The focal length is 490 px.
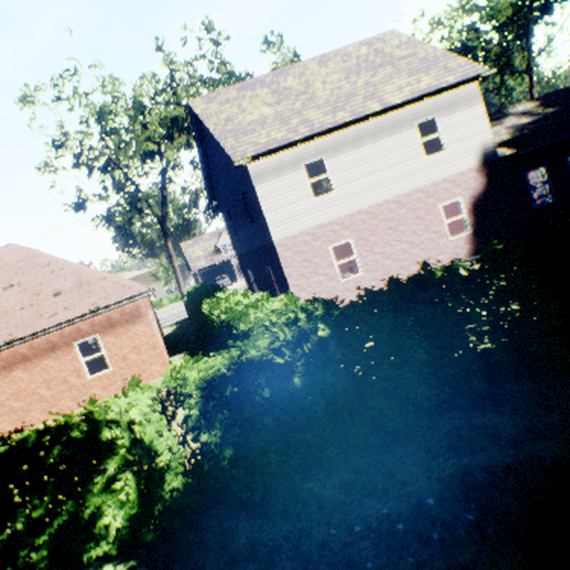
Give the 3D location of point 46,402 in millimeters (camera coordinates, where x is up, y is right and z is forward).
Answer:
(-4616, -9441, 17839)

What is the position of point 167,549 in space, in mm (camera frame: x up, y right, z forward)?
(-3757, -1652, 6469)

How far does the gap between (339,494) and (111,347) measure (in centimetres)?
1408

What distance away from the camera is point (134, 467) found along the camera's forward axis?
20.9 feet

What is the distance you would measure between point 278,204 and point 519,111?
1462 cm

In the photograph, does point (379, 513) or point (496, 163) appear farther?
point (496, 163)

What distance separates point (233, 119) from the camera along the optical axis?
22.1m

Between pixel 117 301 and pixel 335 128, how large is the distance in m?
10.9

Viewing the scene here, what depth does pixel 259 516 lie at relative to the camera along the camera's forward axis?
6689 millimetres

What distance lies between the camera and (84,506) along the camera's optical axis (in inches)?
239

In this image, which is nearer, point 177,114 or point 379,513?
point 379,513

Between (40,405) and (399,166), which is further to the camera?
(399,166)

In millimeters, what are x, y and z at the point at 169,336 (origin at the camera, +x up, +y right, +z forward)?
(-3470, -7791, 31764)

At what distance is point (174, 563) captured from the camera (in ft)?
19.9

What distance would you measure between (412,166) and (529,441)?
16.5 meters

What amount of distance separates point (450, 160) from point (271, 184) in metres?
7.67

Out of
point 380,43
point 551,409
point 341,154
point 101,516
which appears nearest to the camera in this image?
point 101,516

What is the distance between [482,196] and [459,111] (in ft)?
11.9

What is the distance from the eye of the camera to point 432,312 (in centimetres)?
780

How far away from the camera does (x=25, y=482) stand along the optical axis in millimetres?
5796

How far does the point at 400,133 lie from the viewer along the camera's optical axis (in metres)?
21.4

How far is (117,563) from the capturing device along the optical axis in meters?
6.40

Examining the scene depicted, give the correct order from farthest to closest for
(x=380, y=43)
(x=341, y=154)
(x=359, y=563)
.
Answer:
(x=380, y=43) > (x=341, y=154) > (x=359, y=563)
